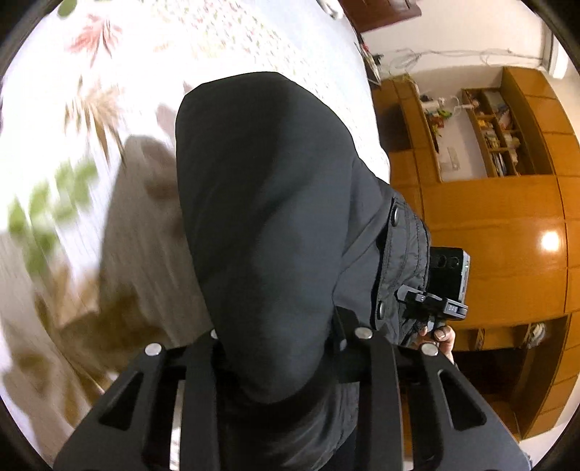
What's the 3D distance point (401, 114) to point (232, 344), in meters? 2.200 m
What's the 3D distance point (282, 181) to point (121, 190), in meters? 0.133 m
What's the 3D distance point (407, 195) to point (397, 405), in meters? 1.833 m
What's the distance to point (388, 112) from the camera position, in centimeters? 169.8 cm
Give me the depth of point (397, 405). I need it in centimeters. 4.6 cm
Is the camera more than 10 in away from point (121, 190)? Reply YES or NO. NO
